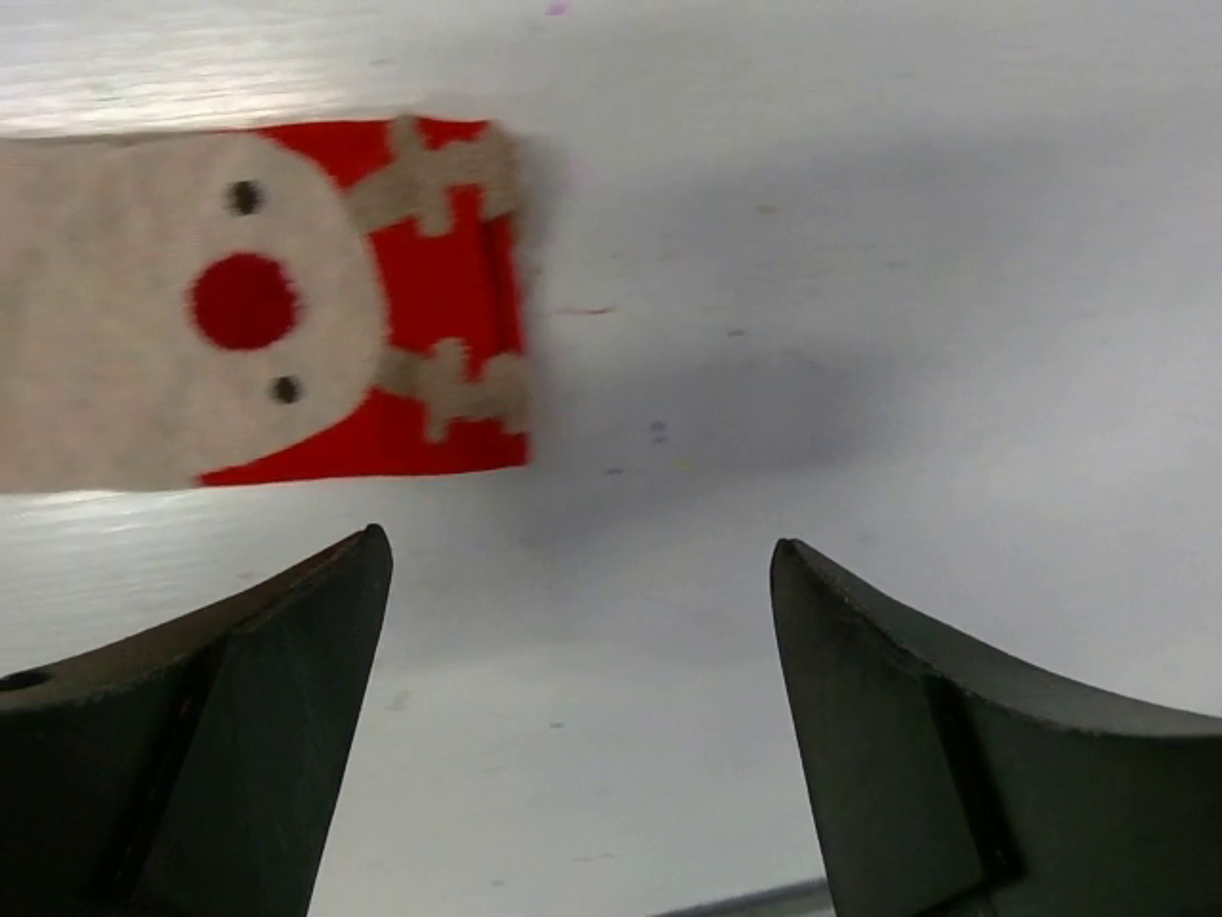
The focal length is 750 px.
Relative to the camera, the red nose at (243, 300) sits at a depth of 17.3 centimetres.
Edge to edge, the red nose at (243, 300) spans 2.4 centimetres.
